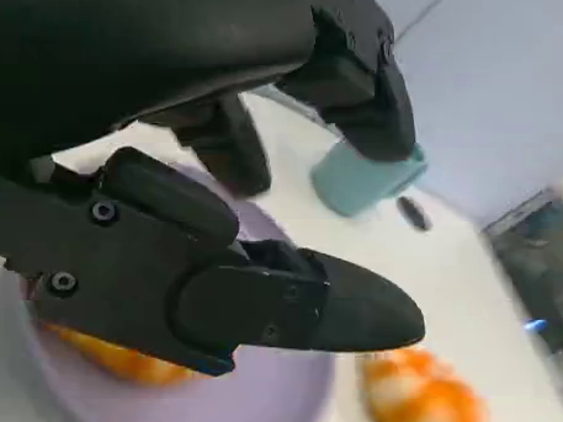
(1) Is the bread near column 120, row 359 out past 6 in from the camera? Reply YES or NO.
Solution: YES
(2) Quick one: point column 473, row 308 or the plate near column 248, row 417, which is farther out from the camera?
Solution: point column 473, row 308
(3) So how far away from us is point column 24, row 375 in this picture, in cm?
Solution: 24 cm
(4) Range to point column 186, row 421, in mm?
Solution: 266 mm
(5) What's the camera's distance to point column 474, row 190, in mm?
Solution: 739 mm
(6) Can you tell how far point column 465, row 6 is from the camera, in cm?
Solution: 49 cm
